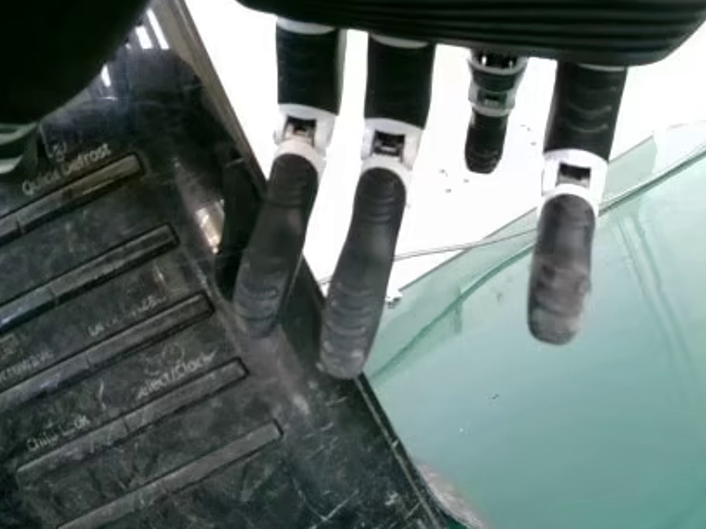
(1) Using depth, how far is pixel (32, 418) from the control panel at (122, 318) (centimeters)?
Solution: The distance is about 3.4 cm.
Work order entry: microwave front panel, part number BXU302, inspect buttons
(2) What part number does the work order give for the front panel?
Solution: BXU302
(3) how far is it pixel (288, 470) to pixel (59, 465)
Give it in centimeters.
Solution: Around 5.5 cm, point to point.
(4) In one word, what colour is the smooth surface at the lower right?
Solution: Green
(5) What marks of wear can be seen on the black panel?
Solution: Scratches and scuffs
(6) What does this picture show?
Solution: Black and white robotic fingers hang over a scratched black control panel with long buttons, beside a pale green surface and a white area.
